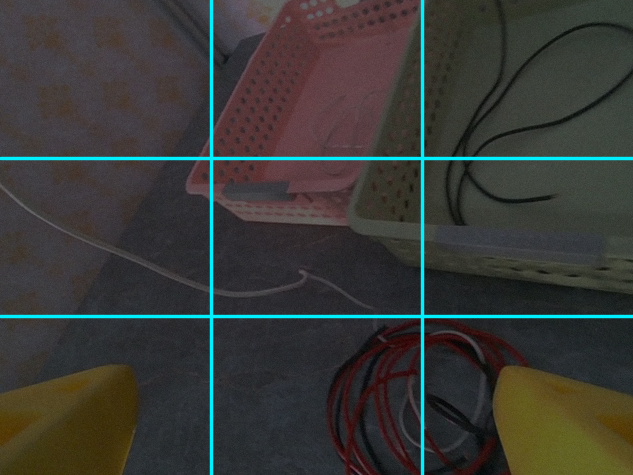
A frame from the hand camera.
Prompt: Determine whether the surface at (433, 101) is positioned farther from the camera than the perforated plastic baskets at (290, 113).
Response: no

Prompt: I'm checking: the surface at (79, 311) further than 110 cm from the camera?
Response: no

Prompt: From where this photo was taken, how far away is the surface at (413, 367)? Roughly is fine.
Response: 28 cm

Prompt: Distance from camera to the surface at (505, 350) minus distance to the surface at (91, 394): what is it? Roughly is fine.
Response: 19 cm

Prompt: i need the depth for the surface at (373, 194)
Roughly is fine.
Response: 29 cm

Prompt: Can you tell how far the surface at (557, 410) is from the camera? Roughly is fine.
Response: 7 cm

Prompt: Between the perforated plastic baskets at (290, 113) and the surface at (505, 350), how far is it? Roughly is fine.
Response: 37 cm

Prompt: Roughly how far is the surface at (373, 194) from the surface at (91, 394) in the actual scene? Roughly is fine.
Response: 24 cm

